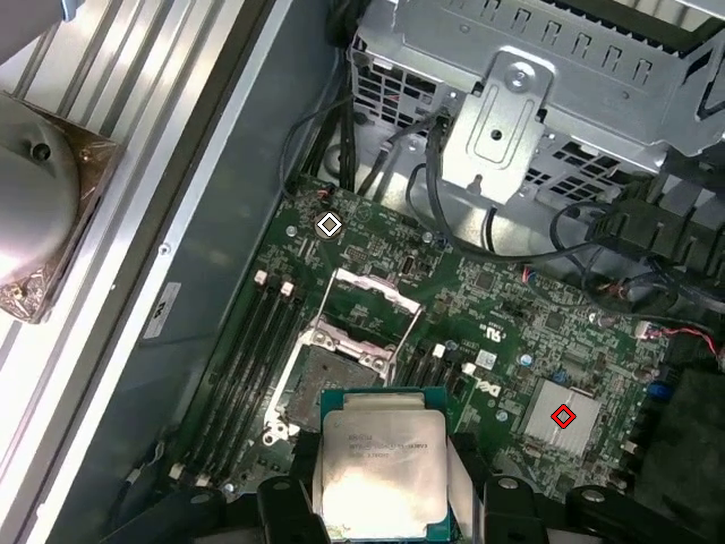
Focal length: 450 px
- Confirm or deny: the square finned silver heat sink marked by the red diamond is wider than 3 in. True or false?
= False.
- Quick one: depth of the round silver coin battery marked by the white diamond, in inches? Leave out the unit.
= 12.9
